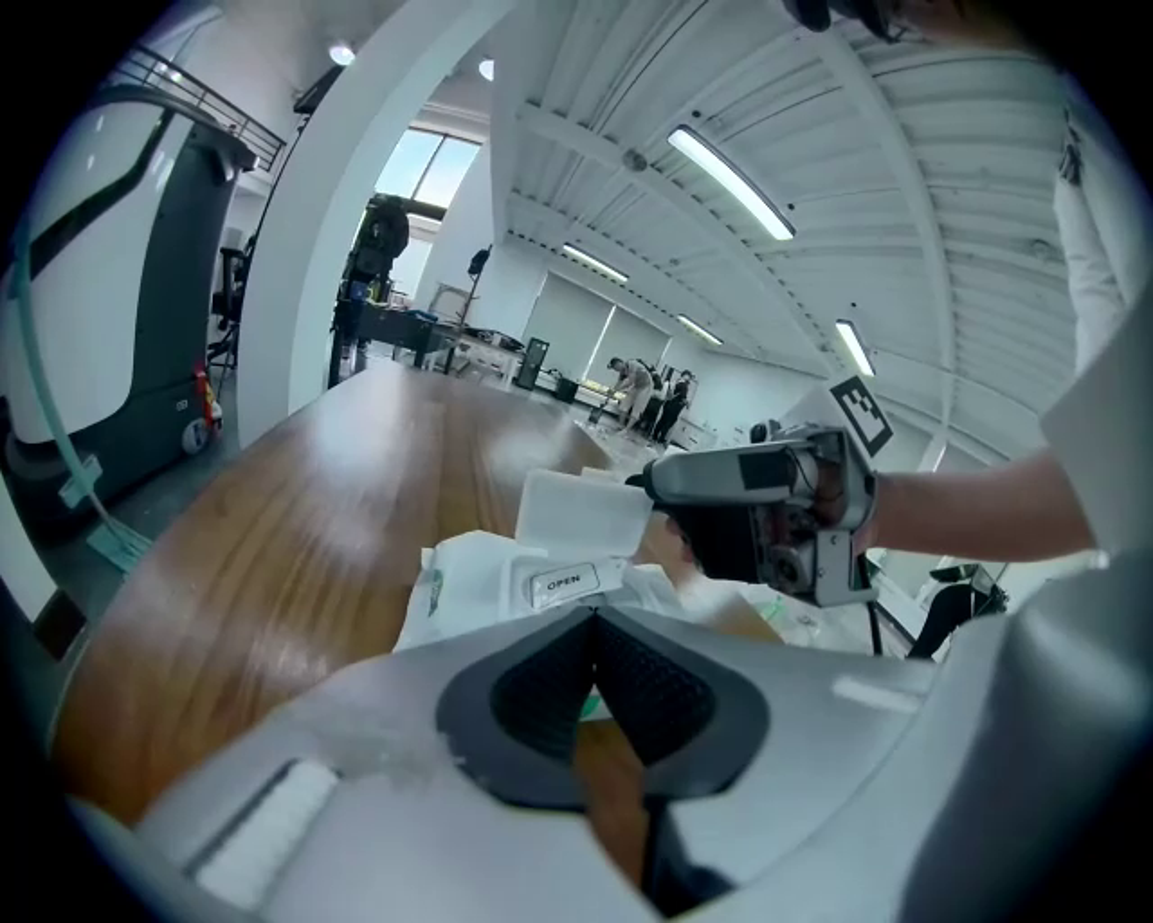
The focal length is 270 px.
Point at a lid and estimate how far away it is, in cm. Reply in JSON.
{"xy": [570, 514], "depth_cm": 15.0}
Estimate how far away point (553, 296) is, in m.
4.920
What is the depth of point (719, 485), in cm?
13.3
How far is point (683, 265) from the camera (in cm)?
324.3
